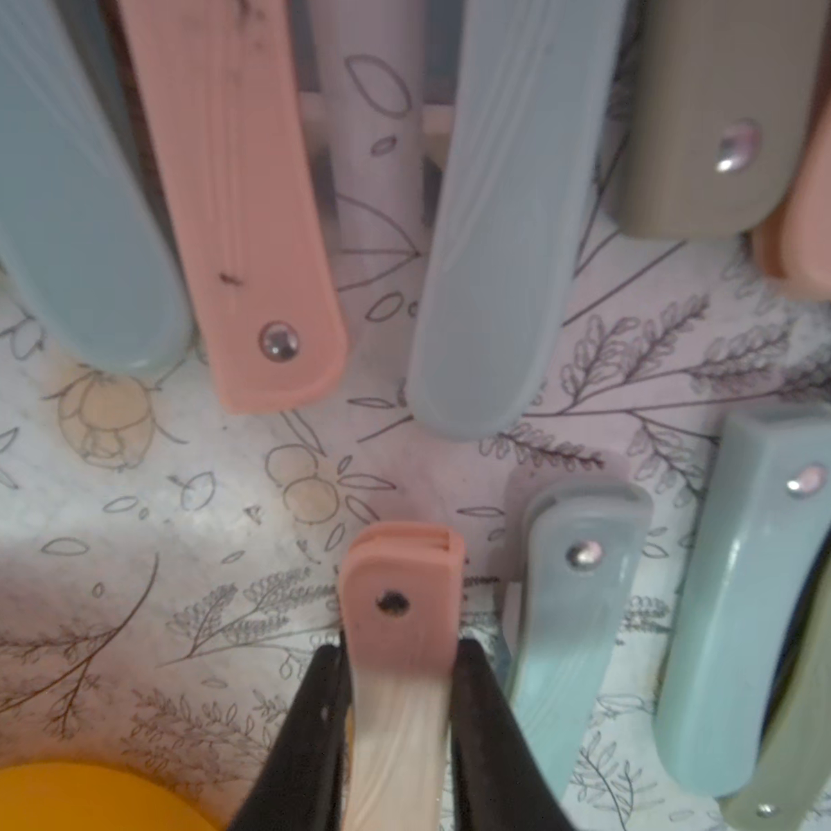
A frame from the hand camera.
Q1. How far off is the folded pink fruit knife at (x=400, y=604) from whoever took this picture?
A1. Maybe 0.085 meters.

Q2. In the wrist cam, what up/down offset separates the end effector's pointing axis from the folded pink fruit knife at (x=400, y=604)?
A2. Go 0.021 meters up.

